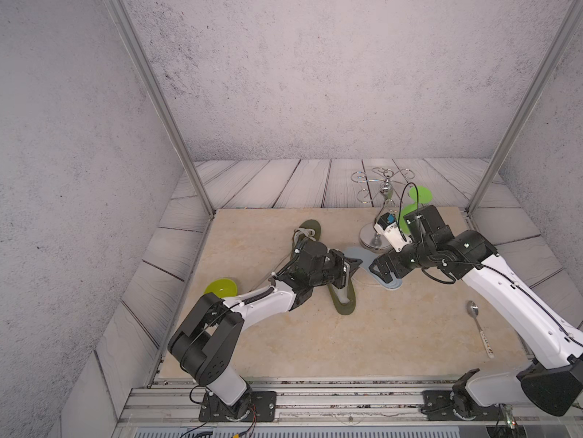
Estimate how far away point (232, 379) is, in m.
0.582
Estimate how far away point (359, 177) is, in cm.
94.8
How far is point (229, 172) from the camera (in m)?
1.123
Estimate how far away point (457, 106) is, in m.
0.926
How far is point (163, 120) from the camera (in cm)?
92.2
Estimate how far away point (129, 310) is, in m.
0.758
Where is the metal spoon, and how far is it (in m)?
(489, 352), 0.828 m
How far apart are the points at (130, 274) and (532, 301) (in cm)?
92.8
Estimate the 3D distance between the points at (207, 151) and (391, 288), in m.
0.834
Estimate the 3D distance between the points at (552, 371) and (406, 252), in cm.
30.6
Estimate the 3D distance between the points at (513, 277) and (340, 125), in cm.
73.6
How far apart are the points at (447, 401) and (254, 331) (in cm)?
59.7
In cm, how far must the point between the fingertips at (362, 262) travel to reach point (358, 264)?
3.3
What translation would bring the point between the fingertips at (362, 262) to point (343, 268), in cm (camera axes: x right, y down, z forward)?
-6.1, 0.7, -7.9
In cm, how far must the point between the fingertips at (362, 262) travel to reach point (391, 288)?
14.2
